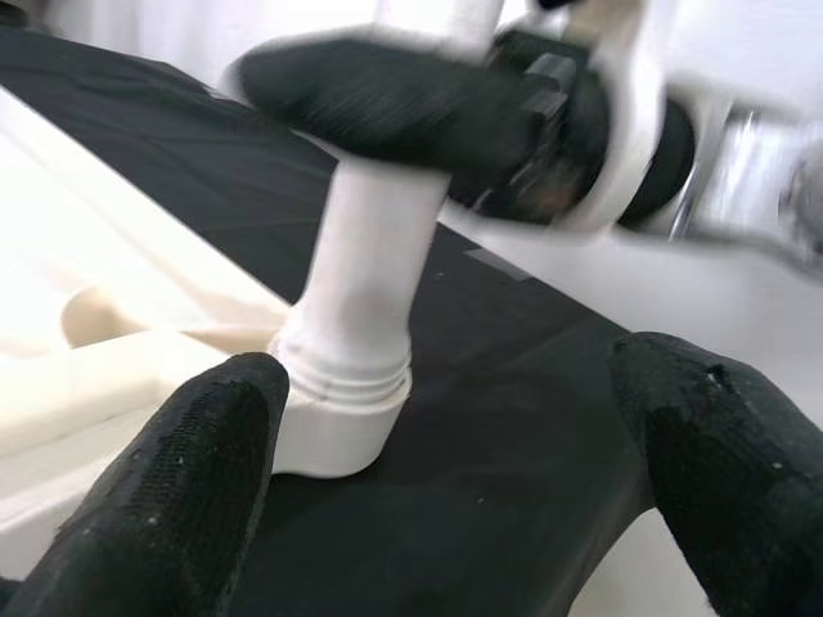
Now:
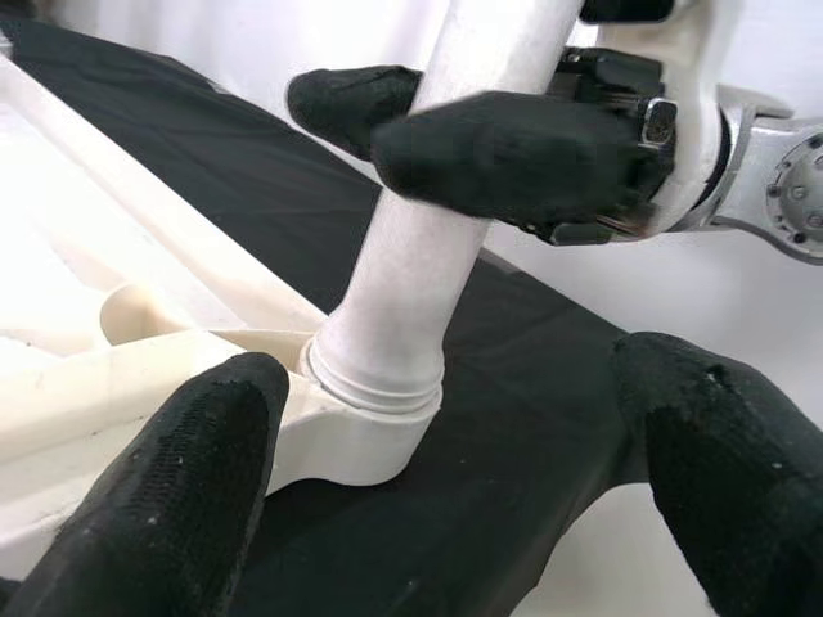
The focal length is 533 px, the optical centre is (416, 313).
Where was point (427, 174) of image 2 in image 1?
moved
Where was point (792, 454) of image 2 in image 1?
on the gripper
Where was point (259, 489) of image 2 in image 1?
on the gripper
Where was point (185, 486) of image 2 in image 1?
on the gripper
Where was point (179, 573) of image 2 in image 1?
on the gripper
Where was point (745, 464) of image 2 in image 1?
on the gripper
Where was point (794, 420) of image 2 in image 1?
on the gripper
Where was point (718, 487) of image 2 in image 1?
on the gripper
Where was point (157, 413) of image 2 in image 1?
on the gripper
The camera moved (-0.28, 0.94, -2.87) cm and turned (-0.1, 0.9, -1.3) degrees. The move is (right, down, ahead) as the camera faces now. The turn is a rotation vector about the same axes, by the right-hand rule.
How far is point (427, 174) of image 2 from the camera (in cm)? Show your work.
In image 1: it moved, so can't triangulate
Depth ≈ 10.5 cm
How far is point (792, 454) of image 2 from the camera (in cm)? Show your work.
In image 1: it moves with the camera, so can't triangulate
Depth ≈ 6.3 cm
